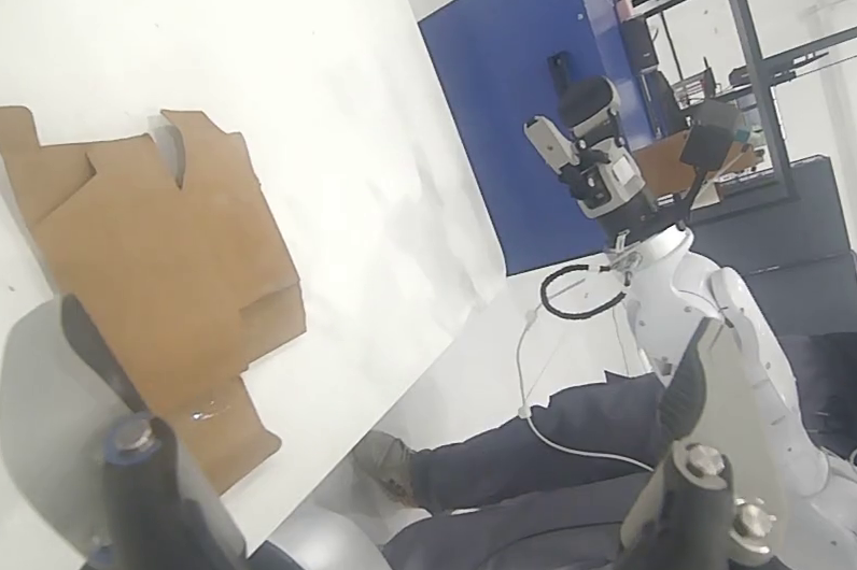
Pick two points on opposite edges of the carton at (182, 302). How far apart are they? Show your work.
True size ≈ 20.9 cm
Edge pixels: (116, 140), (251, 471)
Size in pixels = √((251 - 116)² + (471 - 140)²) = 357 px
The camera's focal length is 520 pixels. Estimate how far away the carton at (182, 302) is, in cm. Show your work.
Depth = focal length × true size / size in pixels = 520 × 20.9 / 357 = 30.4 cm
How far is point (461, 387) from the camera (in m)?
1.769
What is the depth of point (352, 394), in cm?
42.2
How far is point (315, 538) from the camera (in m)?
0.733
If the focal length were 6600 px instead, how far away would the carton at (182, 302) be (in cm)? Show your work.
Depth = focal length × true size / size in pixels = 6600 × 20.9 / 357 = 386.4 cm
